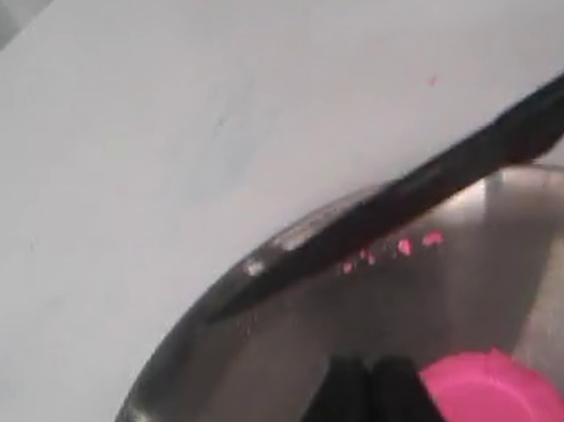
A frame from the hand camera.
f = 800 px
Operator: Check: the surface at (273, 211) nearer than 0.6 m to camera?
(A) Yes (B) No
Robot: A
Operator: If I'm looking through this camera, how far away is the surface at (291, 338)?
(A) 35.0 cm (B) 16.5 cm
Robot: A
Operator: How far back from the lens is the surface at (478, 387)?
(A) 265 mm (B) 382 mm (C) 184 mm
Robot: A
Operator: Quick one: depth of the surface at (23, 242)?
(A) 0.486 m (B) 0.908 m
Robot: A
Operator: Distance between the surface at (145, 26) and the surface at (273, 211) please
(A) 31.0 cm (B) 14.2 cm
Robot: A
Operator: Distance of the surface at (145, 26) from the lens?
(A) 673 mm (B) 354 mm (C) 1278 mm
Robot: A
